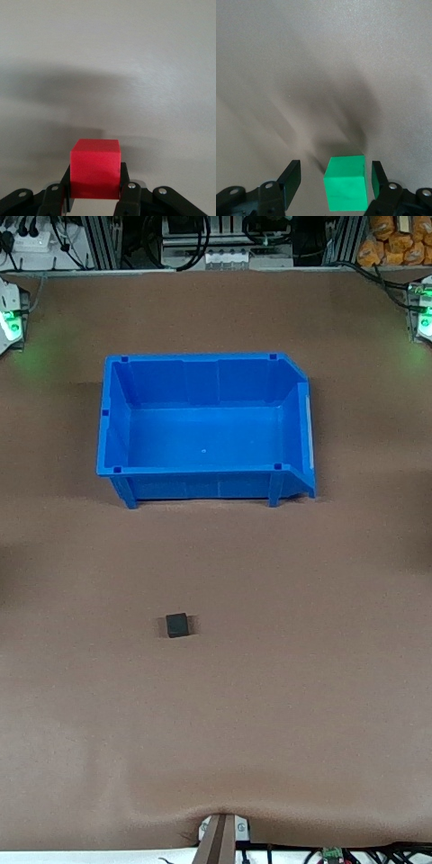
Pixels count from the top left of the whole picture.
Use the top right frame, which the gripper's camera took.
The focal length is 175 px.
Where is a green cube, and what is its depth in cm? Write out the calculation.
Pixel: (345, 182)
Edges: (324, 185), (366, 182)
Apparent span = √((366 - 324)² + (185 - 182)²) = 42 px
Real span ≈ 3.0 cm
Distance = focal length × real span / apparent span = 175 × 3.0 / 42 = 12.5 cm
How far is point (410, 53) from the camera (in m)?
0.13
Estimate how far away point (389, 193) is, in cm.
10.5
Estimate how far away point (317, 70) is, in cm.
14.2
